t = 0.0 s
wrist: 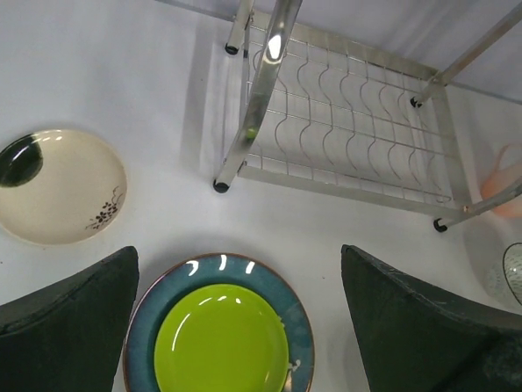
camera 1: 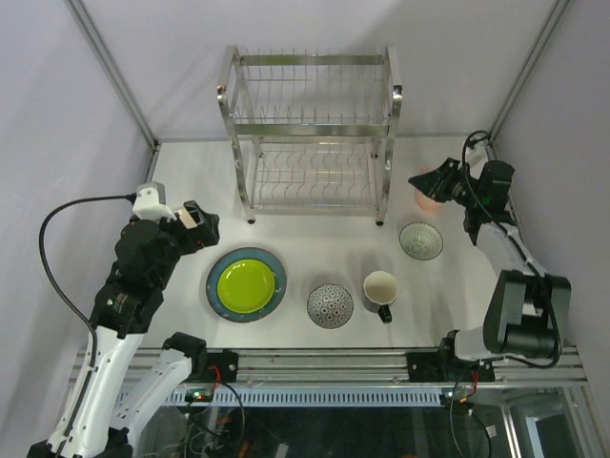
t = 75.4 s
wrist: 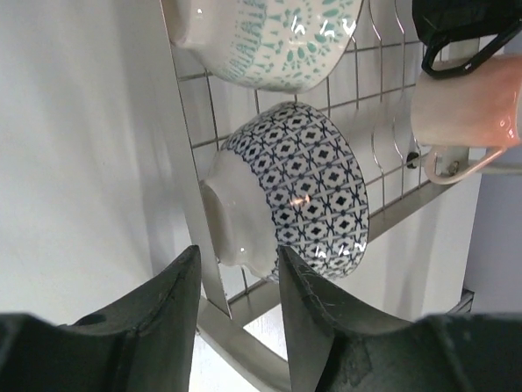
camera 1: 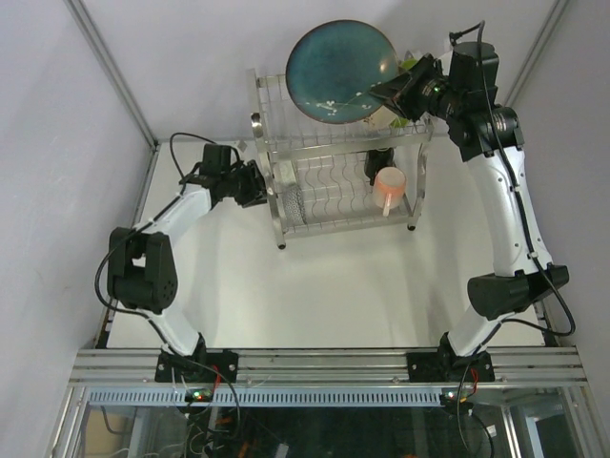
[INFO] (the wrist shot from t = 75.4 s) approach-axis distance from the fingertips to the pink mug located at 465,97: 20 cm
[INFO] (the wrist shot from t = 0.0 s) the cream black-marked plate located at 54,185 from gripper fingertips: 35 cm
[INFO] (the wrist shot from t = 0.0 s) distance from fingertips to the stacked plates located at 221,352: 28 cm
